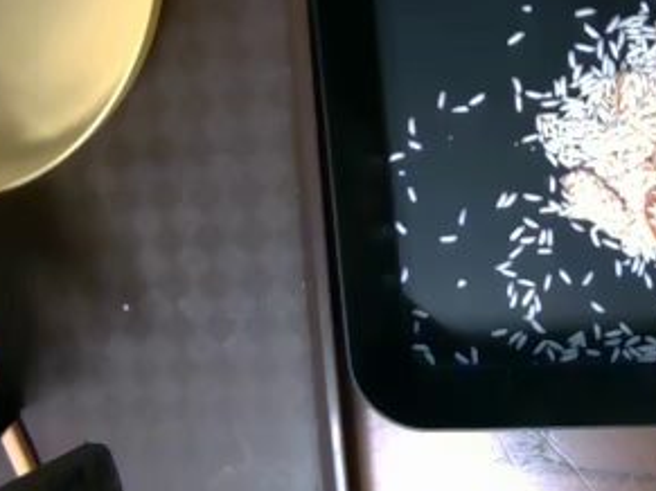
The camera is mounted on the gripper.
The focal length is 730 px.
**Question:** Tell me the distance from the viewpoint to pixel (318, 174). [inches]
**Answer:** Around 11.1 in.

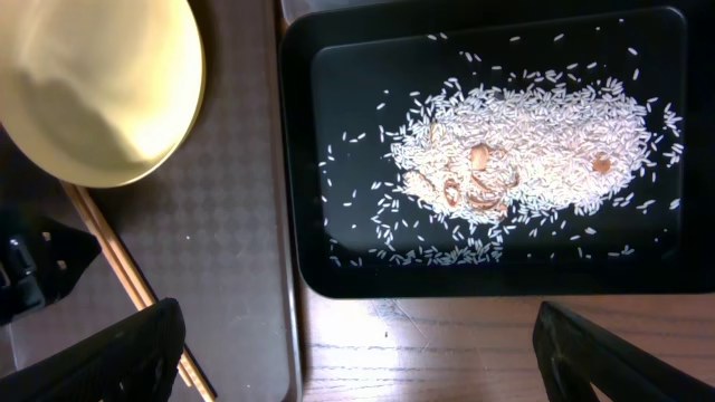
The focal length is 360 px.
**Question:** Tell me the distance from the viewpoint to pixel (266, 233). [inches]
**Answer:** Around 11.4 in.

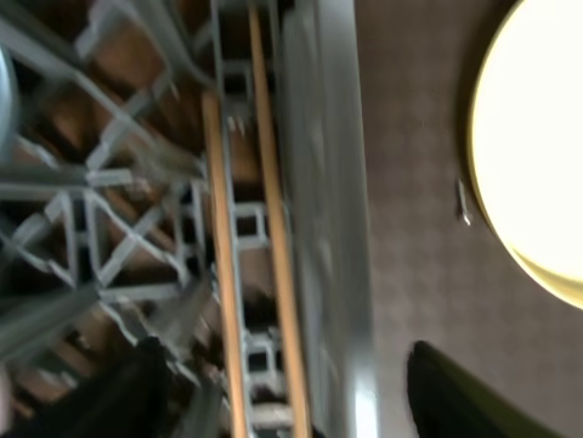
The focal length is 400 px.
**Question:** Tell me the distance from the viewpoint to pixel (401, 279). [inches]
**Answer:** Around 8.4 in.

